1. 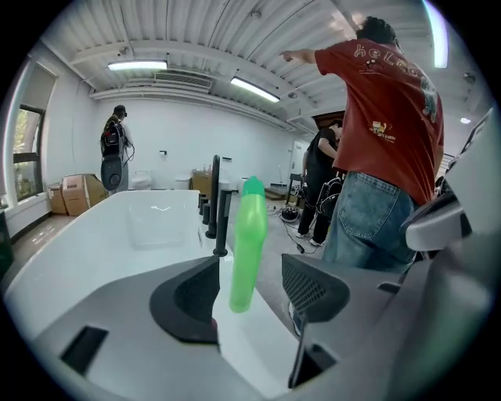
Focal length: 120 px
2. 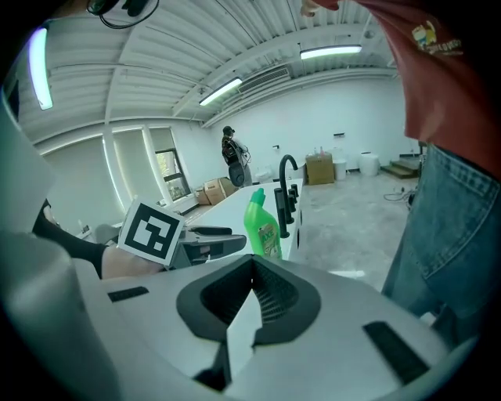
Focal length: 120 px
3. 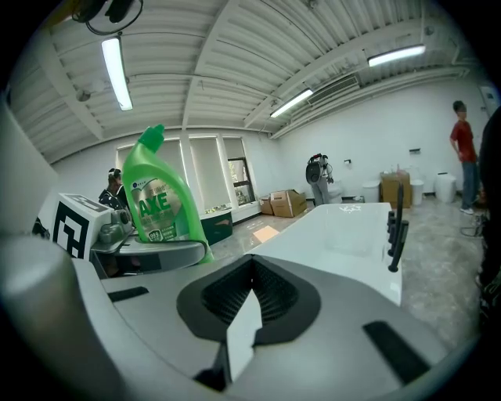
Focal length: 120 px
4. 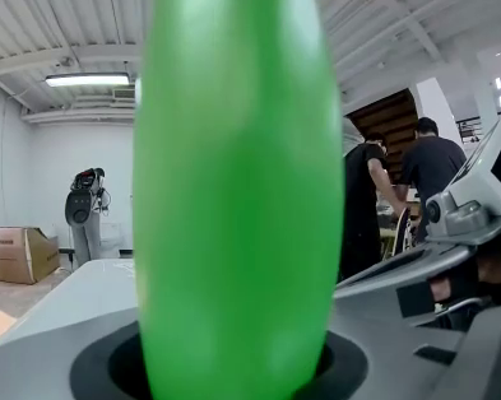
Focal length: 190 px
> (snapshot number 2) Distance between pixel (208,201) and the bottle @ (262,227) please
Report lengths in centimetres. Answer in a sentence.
I get 300.1cm.
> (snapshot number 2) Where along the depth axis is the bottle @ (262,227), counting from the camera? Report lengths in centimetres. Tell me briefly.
Close to 24.7cm.
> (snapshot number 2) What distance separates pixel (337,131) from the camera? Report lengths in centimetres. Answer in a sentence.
I'd estimate 230.4cm.
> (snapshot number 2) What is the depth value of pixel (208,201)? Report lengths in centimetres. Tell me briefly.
Maybe 300.9cm.
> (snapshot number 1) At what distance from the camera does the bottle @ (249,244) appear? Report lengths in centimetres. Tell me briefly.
Roughly 12.9cm.
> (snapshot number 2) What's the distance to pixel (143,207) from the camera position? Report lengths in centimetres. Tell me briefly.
11.4cm.
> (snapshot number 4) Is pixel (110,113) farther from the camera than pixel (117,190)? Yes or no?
no
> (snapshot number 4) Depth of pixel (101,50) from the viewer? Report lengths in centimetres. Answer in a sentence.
I'd estimate 145.2cm.
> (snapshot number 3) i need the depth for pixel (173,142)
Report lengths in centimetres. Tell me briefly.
Close to 240.4cm.
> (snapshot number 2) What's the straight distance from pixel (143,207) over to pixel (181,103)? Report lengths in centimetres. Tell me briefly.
About 335.2cm.
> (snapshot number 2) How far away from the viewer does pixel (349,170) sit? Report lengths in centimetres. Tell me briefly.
250.5cm from the camera.
